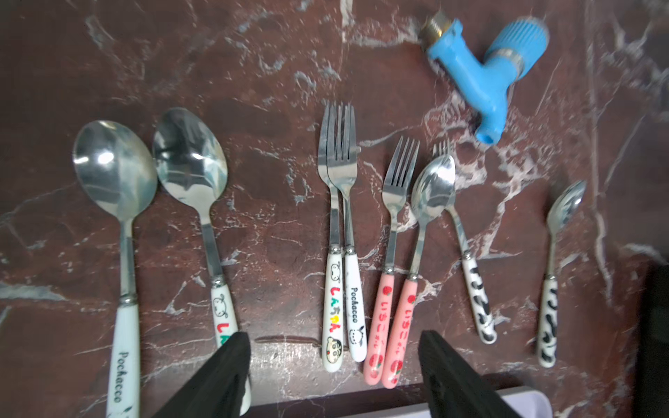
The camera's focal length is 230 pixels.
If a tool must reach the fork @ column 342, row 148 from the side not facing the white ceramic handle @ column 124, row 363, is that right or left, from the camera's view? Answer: Right
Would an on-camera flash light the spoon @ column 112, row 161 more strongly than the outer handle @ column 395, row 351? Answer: Yes
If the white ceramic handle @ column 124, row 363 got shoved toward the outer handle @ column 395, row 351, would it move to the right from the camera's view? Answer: Yes
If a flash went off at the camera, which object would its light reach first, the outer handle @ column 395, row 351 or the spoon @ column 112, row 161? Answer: The spoon
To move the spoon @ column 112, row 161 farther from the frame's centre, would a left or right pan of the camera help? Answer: Right
